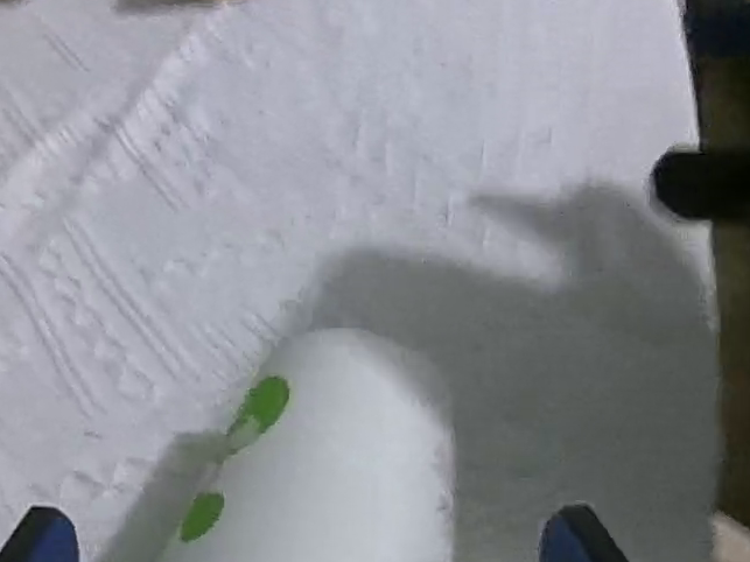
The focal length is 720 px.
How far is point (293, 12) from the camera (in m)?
0.371
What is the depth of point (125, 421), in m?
0.222
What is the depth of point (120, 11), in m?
0.394
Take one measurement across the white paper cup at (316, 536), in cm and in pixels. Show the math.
Real size ~ 5.6 cm
Endpoints: (176, 534), (452, 538)
Size in pixels = sqrt((452 - 176)**2 + (538 - 534)**2) = 276 px
